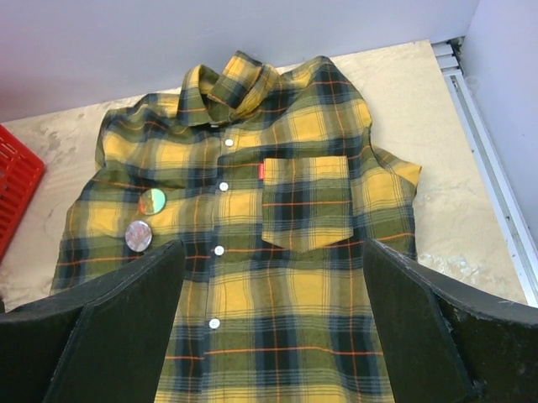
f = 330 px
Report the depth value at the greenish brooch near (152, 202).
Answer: Roughly 49.2 centimetres.
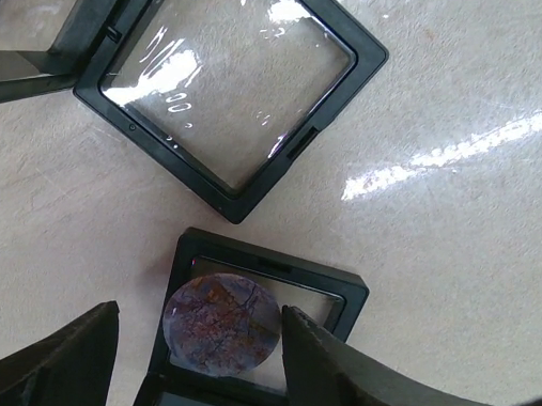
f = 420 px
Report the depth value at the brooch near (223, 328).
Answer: Roughly 14.0 centimetres.
